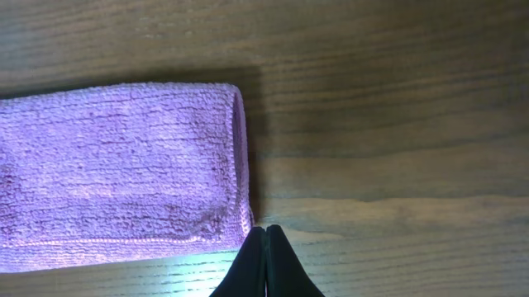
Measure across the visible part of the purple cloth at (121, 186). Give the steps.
Physical size ≈ 10.0 cm
Opposite edges: (111, 86), (129, 260)
Apparent size = √((129 - 111)² + (260 - 86)²) = 175 px
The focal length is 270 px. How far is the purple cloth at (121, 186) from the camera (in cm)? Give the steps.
Depth = focal length · physical size / apparent size = 270 · 10.0 / 175 = 15.4 cm
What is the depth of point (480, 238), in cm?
14.9
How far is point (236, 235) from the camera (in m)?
0.141
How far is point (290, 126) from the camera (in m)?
0.163
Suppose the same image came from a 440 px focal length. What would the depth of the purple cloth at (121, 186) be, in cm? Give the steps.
Depth = focal length · physical size / apparent size = 440 · 10.0 / 175 = 25.1 cm
